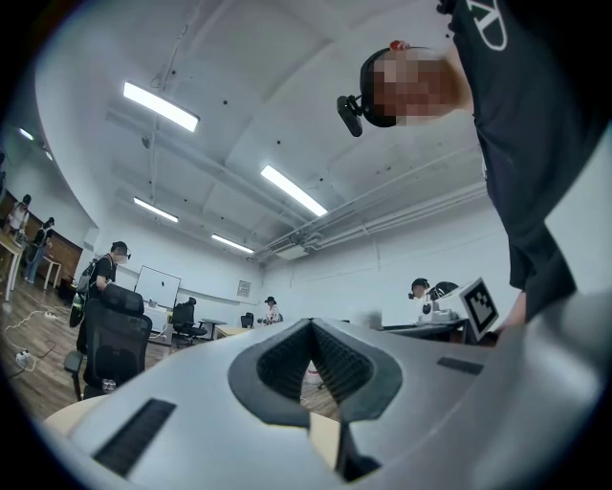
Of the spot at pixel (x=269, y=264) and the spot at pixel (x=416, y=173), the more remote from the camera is the spot at pixel (x=269, y=264).
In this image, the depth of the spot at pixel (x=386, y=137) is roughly 1.96 m.
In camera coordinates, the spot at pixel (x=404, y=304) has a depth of 2.17 m.
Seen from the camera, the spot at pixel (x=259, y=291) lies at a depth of 5.26 m.
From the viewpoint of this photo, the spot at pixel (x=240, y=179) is 2.55 m away.
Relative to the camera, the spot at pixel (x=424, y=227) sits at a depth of 2.36 m.
